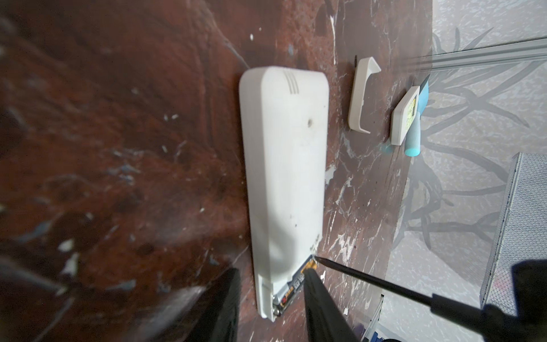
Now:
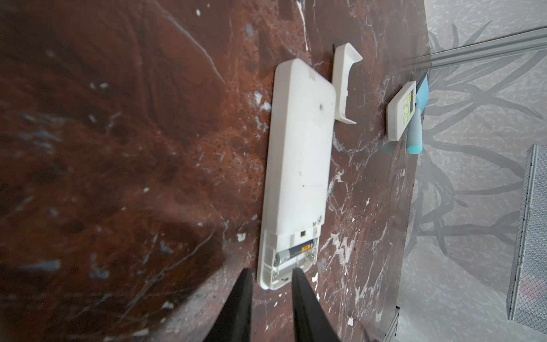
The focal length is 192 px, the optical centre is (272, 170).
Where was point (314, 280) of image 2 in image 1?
[322, 277]
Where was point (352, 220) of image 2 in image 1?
[355, 220]
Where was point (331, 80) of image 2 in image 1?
[351, 92]
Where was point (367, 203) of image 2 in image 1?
[368, 203]
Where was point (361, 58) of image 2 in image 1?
[379, 70]
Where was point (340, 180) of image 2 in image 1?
[349, 185]
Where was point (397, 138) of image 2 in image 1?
[400, 143]
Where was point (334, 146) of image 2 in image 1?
[348, 155]
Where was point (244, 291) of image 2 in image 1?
on the gripper
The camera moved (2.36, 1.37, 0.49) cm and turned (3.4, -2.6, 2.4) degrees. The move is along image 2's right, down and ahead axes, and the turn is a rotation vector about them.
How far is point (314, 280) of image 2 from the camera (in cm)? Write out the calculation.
Same point in image 1: (322, 277)
Lens distortion: small, but non-square pixels can throw off triangulation
Depth: about 17.6 cm
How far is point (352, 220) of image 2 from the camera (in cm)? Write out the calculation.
Same point in image 1: (355, 220)
Lens distortion: small
With the camera's turn undone = (355, 220) rotated by (-3.4, 2.6, -2.4) degrees = (369, 230)
Shift in x = 369 - 352 = 17 px
Pixels from centre = 369 - 272 = 97 px
Depth = (focal length * move right - pixels from centre * move ahead) / shift = (192 * 2.36 - 97 * 0.49) / 17 = (453.12 - 47.53) / 17 = 405.59 / 17 = 23.9 cm
